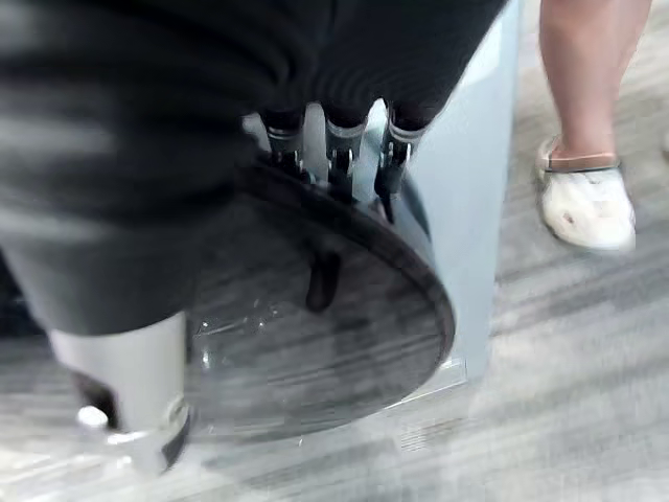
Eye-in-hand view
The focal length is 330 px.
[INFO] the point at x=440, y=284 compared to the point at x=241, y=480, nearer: the point at x=440, y=284
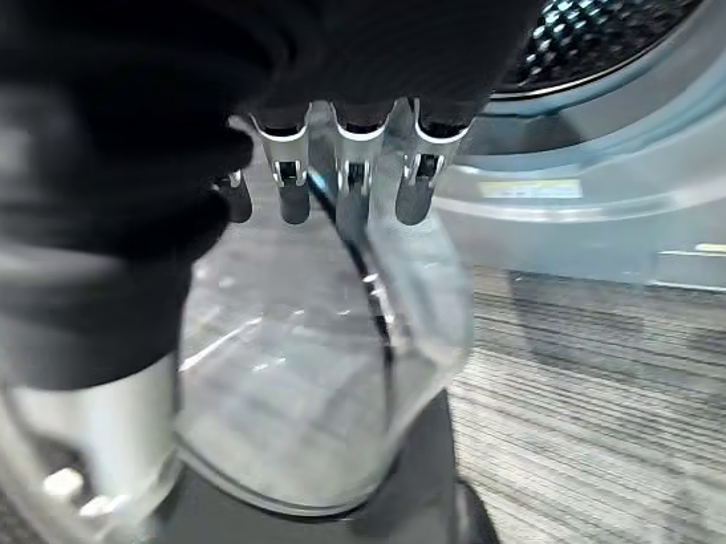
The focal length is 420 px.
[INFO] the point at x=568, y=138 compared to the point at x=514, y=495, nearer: the point at x=568, y=138
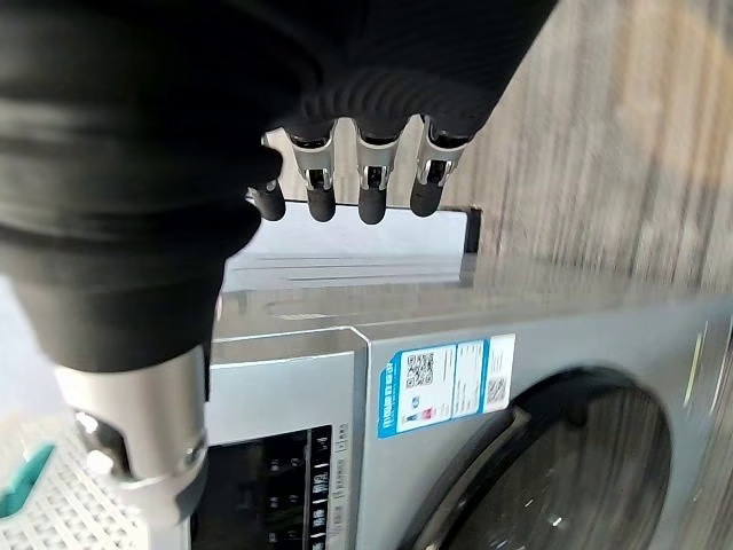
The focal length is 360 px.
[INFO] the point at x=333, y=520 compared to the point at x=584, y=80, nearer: the point at x=333, y=520
